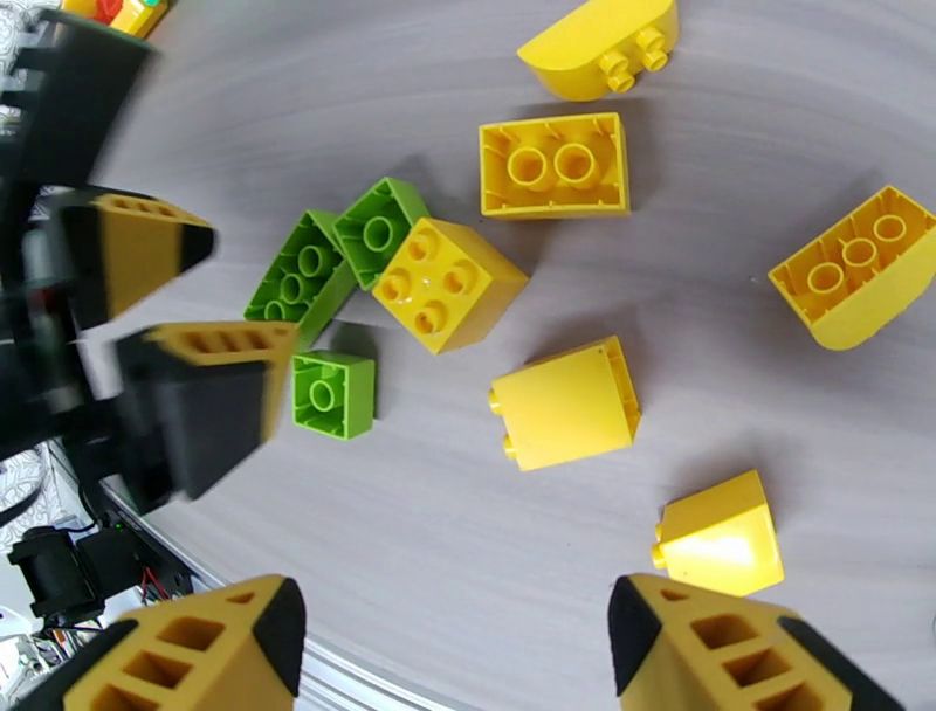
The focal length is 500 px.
To put the yellow lego at (x=566, y=408) on the opposite side of the yellow block at (x=716, y=537) in the camera's view, should it be moved left or right?
right
Scanning the image from right to left, is the yellow block at (x=716, y=537) passed before the yellow lego at (x=566, y=408)?
yes
With y growing downward, would a filter keeping objects whose y is smaller than the y of the yellow block at (x=716, y=537) keep the yellow lego at (x=566, y=408)?
yes
